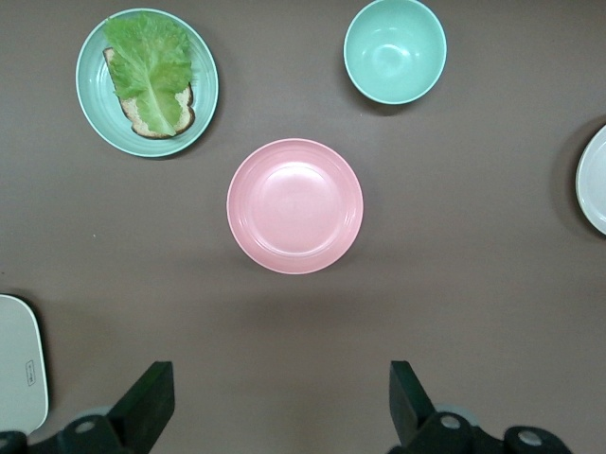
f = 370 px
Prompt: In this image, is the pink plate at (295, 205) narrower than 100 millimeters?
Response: No

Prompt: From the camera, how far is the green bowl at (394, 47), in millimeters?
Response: 521

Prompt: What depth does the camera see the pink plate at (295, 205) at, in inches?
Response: 21.9

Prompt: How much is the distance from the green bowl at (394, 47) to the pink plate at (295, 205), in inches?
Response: 10.5

